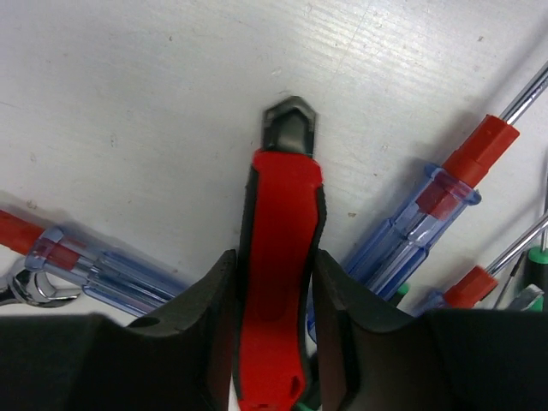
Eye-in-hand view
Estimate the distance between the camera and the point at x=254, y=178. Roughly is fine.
12cm
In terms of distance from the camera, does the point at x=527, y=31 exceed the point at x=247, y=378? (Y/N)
N
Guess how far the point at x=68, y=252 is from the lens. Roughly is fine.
13cm
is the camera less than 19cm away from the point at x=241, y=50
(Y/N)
Y
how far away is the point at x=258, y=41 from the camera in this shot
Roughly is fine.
12cm
